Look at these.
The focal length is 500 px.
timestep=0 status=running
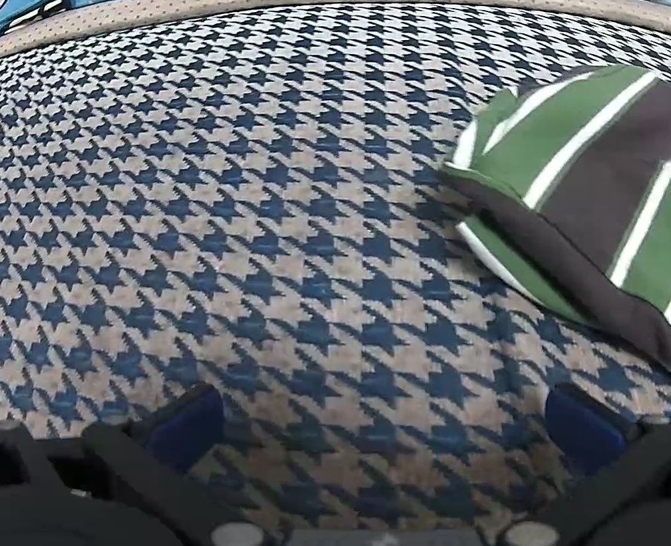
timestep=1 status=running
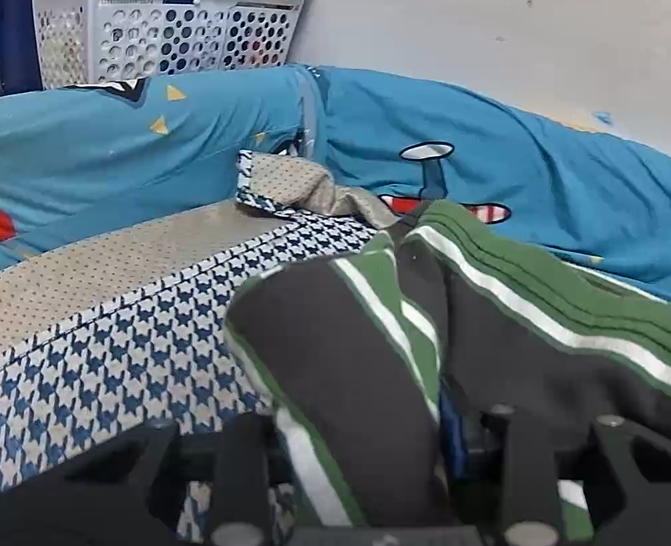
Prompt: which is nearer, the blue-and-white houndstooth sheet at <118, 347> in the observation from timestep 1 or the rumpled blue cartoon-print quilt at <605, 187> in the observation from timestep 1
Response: Of the blue-and-white houndstooth sheet at <118, 347> in the observation from timestep 1 and the rumpled blue cartoon-print quilt at <605, 187> in the observation from timestep 1, nearest the camera position is the blue-and-white houndstooth sheet.

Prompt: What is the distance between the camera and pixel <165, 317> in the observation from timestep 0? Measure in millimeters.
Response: Pixel <165, 317> in the observation from timestep 0 sits 199 millimeters from the camera.

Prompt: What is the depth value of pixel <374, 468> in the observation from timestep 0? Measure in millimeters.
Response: Pixel <374, 468> in the observation from timestep 0 is at a depth of 155 millimeters.

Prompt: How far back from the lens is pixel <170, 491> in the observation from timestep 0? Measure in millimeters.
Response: Pixel <170, 491> in the observation from timestep 0 lies at roughly 70 millimeters from the camera.

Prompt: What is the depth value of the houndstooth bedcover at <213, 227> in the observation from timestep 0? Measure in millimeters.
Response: Judging by eye, the houndstooth bedcover at <213, 227> in the observation from timestep 0 is 231 millimeters from the camera.

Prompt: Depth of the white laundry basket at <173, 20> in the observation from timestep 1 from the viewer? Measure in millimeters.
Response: The depth of the white laundry basket at <173, 20> in the observation from timestep 1 is 541 millimeters.

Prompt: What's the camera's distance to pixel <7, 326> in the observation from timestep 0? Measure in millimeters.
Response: The picture puts pixel <7, 326> in the observation from timestep 0 at a depth of 199 millimeters.

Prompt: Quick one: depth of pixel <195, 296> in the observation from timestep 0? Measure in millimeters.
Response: The camera's distance to pixel <195, 296> in the observation from timestep 0 comes out to 206 millimeters.

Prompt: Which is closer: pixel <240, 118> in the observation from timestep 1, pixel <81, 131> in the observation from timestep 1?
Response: Measured from the camera, the closer of pixel <240, 118> in the observation from timestep 1 and pixel <81, 131> in the observation from timestep 1 is pixel <81, 131> in the observation from timestep 1.

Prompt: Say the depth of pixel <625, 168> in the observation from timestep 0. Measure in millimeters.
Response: From the lens, pixel <625, 168> in the observation from timestep 0 is about 197 millimeters away.

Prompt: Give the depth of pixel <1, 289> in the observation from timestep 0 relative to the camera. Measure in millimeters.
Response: Pixel <1, 289> in the observation from timestep 0 sits 213 millimeters from the camera.

